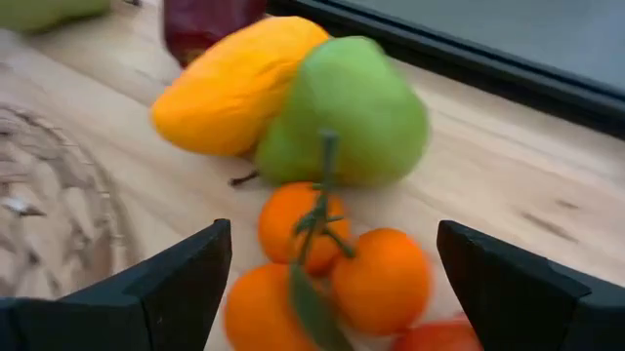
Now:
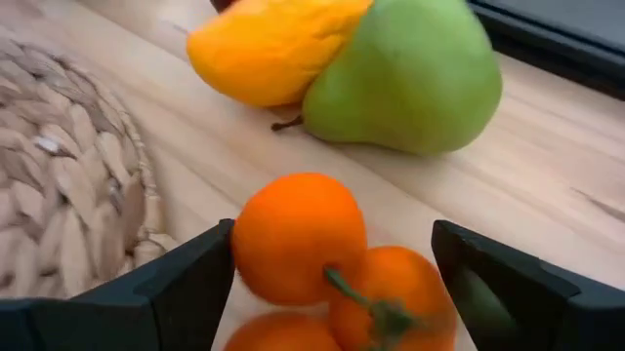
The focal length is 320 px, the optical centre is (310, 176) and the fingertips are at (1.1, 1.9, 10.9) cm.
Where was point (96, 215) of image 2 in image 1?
[65, 271]
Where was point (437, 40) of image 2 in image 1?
[363, 93]
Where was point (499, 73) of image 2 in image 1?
[423, 111]
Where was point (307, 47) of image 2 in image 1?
[262, 99]
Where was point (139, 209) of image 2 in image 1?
[106, 260]
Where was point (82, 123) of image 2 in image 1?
[49, 180]
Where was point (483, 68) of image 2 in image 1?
[407, 111]
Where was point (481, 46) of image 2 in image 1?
[404, 92]
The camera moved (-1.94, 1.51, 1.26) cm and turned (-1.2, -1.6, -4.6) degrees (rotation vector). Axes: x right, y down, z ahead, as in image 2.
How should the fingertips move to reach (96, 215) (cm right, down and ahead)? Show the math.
Match in image 1: (65, 271)
Lens distortion: small
Corrected for the turn = (65, 271) rotated by (1.2, 1.6, 4.6) degrees = (74, 243)
Shift in y = 243 - 215 = 28 px
Pixels from centre = 243 - 176 = 67 px
Depth = (focal length * move down - pixels from centre * move ahead) / shift = (320 * 1.51 - 67 * 1.26) / 28 = (483.2 - 84.42) / 28 = 398.78 / 28 = 14.2 cm
Right of the camera = (x - centre x) * depth / focal length = (96 - 310) * 14.2 / 320 = -9.5 cm
Down from the camera = (y - centre y) * depth / focal length = (215 - 176) * 14.2 / 320 = 1.7 cm
Offset = (right, down, depth) - fingertips = (-9.5, 1.7, 14.2) - (1.1, 1.9, 10.9) = (-10.6, -0.2, 3.3) cm
Would the fingertips close on that exact spot? no
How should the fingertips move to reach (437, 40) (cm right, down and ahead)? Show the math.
Match in image 1: (363, 93)
Lens distortion: small
Corrected for the turn = (363, 93) rotated by (1.2, 1.6, 4.6) degrees = (379, 90)
Shift in x = 379 - 437 = -58 px
Pixels from centre = 379 - 310 = 69 px
Depth = (focal length * move right - pixels from centre * move ahead) / shift = (320 * (-1.94) - 69 * 1.26) / (-58) = (-620.8 - 86.94) / (-58) = -707.74 / (-58) = 12.2 cm
Right of the camera = (x - centre x) * depth / focal length = (437 - 310) * 12.2 / 320 = 4.8 cm
Down from the camera = (y - centre y) * depth / focal length = (40 - 176) * 12.2 / 320 = -5.2 cm
Offset = (right, down, depth) - fingertips = (4.8, -5.2, 12.2) - (1.1, 1.9, 10.9) = (3.7, -7.1, 1.3) cm
Would the fingertips close on that exact spot? no
